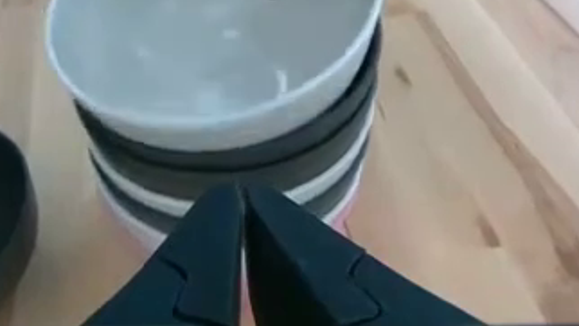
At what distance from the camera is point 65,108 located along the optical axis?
473 mm

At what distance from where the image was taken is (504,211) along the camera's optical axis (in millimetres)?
399

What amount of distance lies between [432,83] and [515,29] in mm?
92

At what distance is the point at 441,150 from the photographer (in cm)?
43.0

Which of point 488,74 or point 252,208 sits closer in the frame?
point 252,208

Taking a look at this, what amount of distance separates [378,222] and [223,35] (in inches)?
6.47

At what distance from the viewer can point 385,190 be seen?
0.413 metres

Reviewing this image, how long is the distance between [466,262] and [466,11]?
0.237 meters

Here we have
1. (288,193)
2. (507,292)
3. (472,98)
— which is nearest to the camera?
(288,193)

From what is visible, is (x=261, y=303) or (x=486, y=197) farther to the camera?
(x=486, y=197)

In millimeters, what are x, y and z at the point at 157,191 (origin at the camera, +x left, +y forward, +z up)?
(57, 246, -12)

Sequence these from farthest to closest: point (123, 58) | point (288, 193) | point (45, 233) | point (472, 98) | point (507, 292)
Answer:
1. point (472, 98)
2. point (45, 233)
3. point (507, 292)
4. point (123, 58)
5. point (288, 193)

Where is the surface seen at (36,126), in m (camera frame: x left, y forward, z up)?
(0.211, 0.462, 0.029)

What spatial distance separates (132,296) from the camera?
0.211ft

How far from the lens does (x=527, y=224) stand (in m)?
0.393

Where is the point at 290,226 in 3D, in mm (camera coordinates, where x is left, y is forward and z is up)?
(0, 87, -9)

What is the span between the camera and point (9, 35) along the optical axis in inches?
21.16

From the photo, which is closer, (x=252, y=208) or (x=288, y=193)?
(x=252, y=208)

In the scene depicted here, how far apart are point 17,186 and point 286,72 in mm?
192

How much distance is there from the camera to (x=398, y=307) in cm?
6.6

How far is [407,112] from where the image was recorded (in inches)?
17.81

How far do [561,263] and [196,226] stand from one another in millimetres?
343

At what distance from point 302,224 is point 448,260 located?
1.025ft
